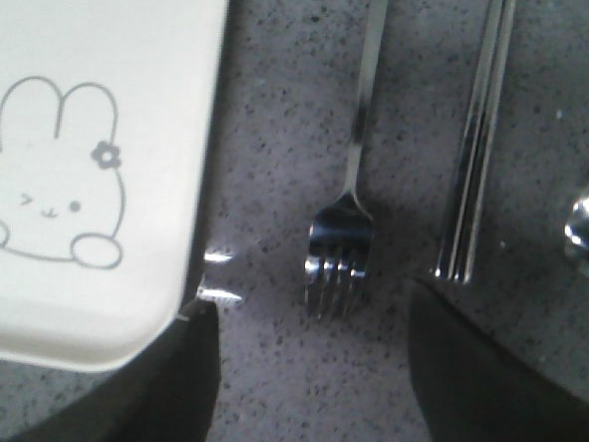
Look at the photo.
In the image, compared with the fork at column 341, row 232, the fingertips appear lower.
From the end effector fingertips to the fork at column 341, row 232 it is 81 millimeters.
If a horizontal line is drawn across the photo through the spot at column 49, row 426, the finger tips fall above it.
